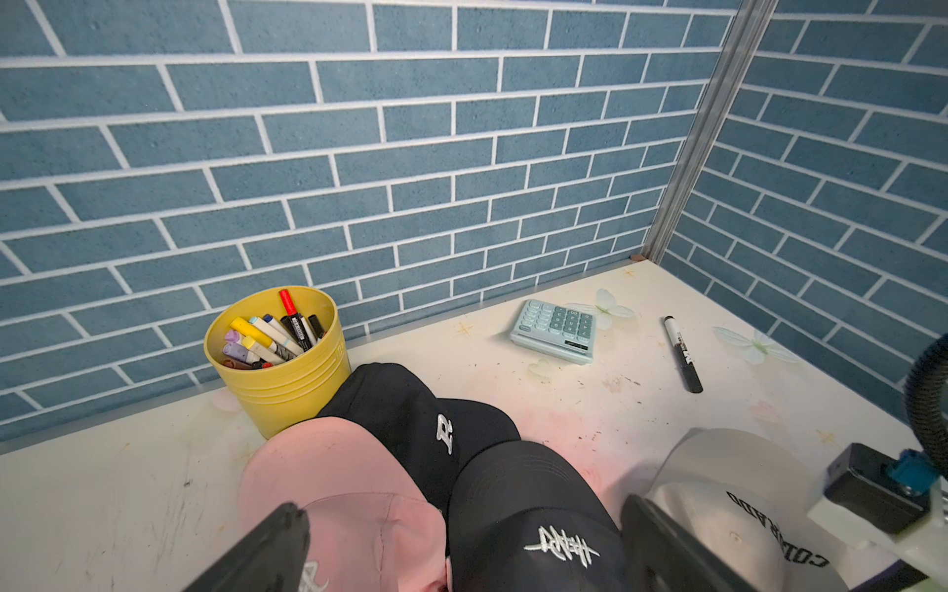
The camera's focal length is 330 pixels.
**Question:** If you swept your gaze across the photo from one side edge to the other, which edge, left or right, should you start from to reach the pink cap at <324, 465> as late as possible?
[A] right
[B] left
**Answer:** A

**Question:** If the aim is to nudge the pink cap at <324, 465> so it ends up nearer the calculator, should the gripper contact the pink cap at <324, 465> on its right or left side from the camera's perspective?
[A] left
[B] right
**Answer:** A

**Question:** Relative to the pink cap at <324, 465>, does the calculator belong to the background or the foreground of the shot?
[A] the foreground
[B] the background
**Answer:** B

